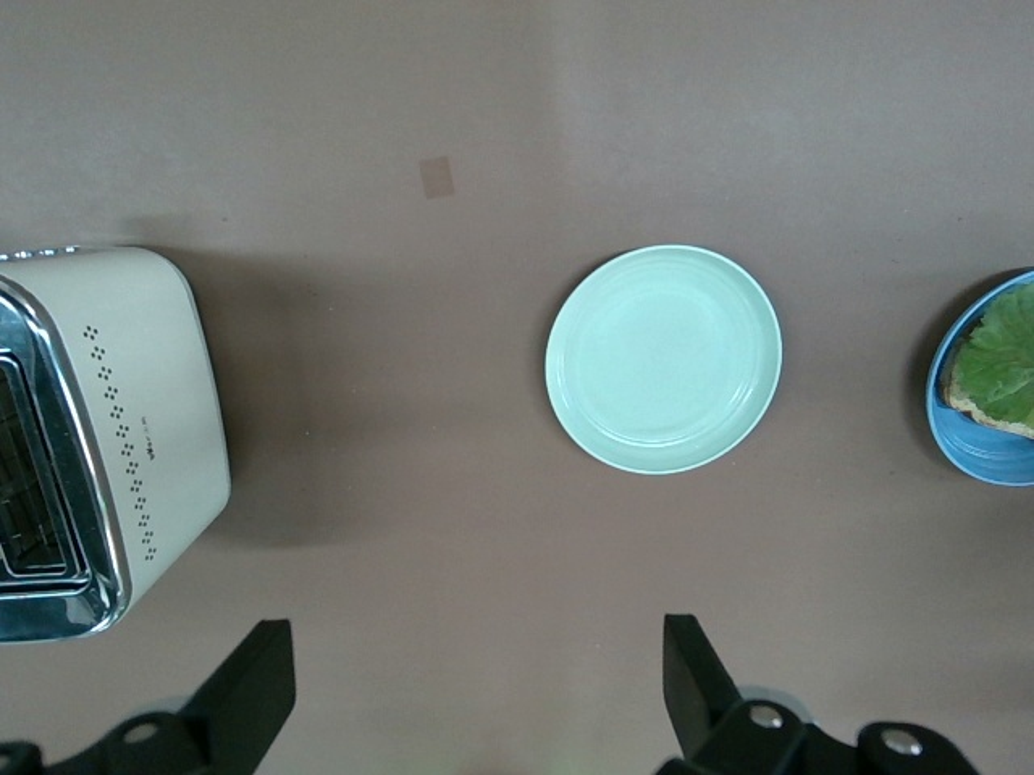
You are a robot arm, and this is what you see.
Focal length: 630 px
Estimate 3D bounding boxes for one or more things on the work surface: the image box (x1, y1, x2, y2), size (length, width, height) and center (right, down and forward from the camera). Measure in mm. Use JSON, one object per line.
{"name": "mint green plate", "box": [546, 245, 782, 475], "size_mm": [195, 194, 15], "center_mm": [126, -21, 541]}

